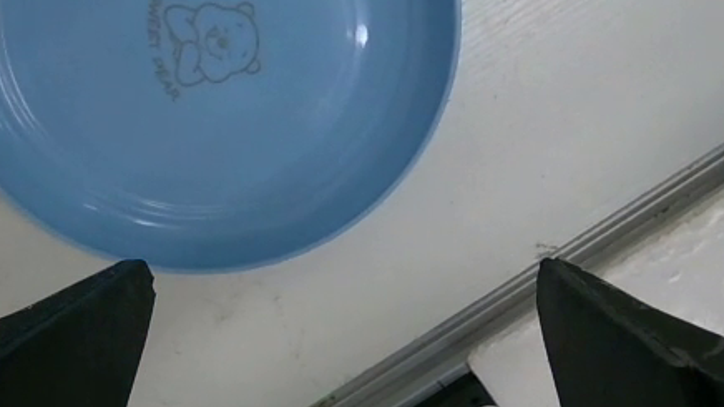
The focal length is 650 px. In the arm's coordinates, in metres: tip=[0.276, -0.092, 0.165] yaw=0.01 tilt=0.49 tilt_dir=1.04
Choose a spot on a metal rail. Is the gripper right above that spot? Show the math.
Metal rail: at (661, 191)
Going straight down, the gripper lands at: (256, 89)
Error right in the picture ~ 0.235 m
Error up in the picture ~ -0.087 m
Picture right, in the arm's axes = (cos(yaw), sin(yaw)) = (cos(0.01), sin(0.01)) = (1.000, 0.010)
Picture up, in the arm's axes = (-sin(yaw), cos(yaw)) = (-0.010, 1.000)
Move = error right * picture right + error up * picture up = 0.235 * (1.000, 0.010) + (-0.087) * (-0.010, 1.000) = (0.236, -0.085) m
Target = tip + move = (0.276, -0.092) + (0.236, -0.085) = (0.512, -0.177) m
Distance to move = sqrt(0.236**2 + (-0.085)**2) = 0.251 m
Lined up (within 0.02 m)? 0.251 >= 0.02, so no
